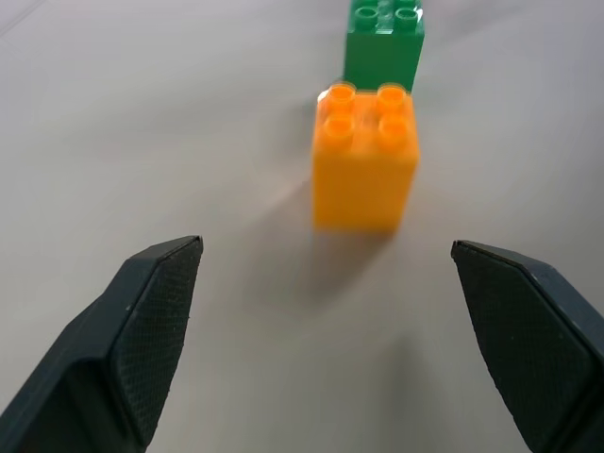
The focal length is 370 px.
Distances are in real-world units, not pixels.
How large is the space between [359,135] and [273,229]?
0.161ft

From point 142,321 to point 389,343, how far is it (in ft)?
0.245

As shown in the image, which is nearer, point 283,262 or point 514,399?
point 514,399

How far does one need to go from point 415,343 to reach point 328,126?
0.230ft

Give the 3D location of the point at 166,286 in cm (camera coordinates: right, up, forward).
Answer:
(-2.7, -1.2, 7.4)

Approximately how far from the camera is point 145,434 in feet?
0.214

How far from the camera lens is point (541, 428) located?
0.065 metres

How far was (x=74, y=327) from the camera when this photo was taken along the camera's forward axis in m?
0.060

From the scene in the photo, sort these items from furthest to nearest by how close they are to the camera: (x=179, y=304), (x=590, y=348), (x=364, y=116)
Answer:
(x=364, y=116) > (x=179, y=304) > (x=590, y=348)

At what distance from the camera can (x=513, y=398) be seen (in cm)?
7.2

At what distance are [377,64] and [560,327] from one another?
0.132 metres

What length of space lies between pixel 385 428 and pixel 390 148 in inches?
3.05

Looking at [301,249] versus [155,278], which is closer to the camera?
[155,278]

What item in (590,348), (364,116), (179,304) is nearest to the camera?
(590,348)

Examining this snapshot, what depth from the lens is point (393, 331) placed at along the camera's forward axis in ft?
0.374

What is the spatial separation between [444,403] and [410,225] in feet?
0.210

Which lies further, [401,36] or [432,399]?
[401,36]

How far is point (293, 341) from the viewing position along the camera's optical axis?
0.374 feet

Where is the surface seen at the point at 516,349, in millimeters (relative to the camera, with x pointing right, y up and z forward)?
(42, -24, 71)

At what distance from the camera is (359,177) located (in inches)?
4.69

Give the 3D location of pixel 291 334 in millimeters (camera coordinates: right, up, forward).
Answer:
(-3, -33, 115)

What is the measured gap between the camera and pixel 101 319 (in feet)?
0.199

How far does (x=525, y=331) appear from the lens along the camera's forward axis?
0.070 meters
